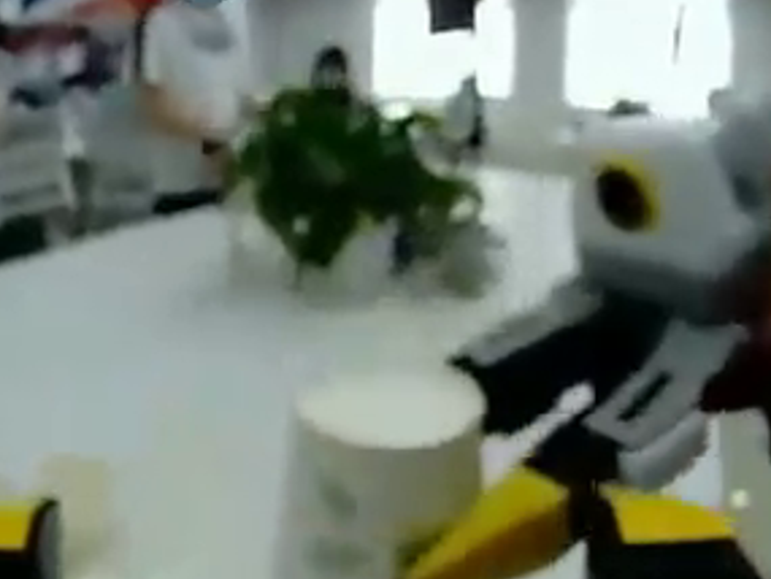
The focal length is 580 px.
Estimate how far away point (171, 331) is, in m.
0.78
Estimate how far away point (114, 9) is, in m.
4.90
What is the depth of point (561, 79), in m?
4.59
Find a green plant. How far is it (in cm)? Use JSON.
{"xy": [323, 166], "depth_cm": 76.8}
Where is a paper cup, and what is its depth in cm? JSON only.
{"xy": [385, 469], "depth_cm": 13.4}
